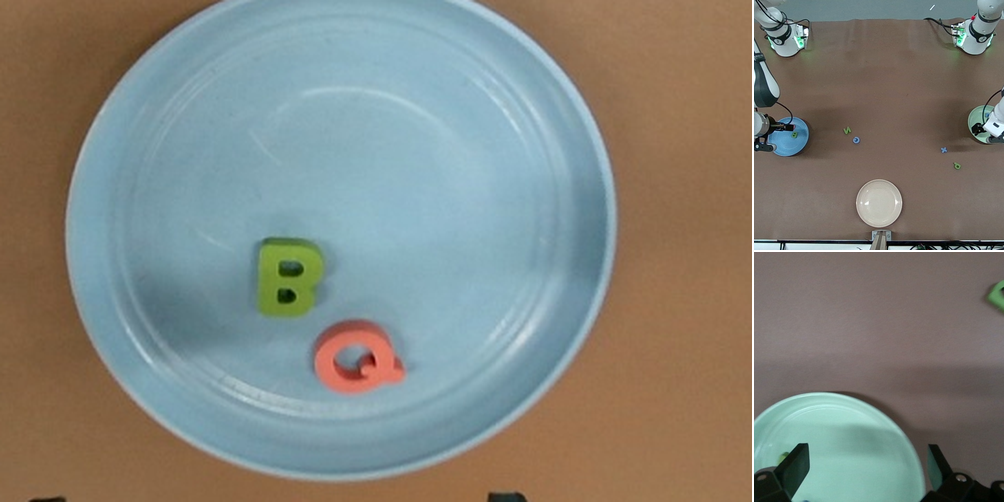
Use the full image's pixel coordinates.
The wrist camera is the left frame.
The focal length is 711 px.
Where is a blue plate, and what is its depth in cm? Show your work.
Pixel: (467, 136)
Opposite edges: (67, 227), (615, 227)
Size in pixels = 615 - 67 = 548 px
Physical size ≈ 19.4 cm
Distance from the camera = focal length * physical size / size in pixels = 711 * 19.4 / 548 = 25.2 cm
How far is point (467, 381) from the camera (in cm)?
29.4
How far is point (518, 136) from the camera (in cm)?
25.7
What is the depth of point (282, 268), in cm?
27.3
